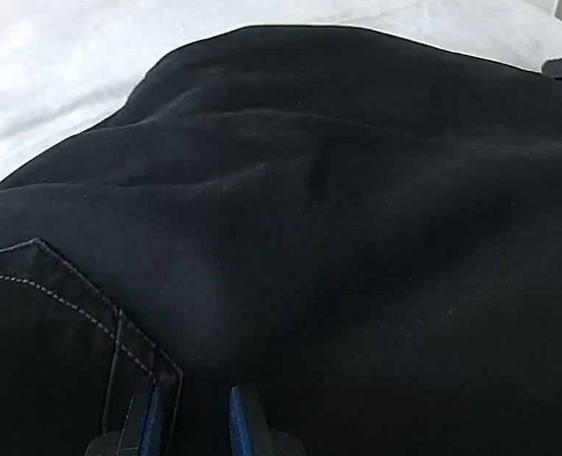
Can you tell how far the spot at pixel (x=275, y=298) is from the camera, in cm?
13.8cm
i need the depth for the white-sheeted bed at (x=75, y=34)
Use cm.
41.9cm
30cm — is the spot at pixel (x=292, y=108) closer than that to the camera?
yes
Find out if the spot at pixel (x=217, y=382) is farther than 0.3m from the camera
no
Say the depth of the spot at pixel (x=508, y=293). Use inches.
6.2in
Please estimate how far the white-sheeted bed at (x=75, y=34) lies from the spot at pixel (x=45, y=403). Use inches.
16.7in
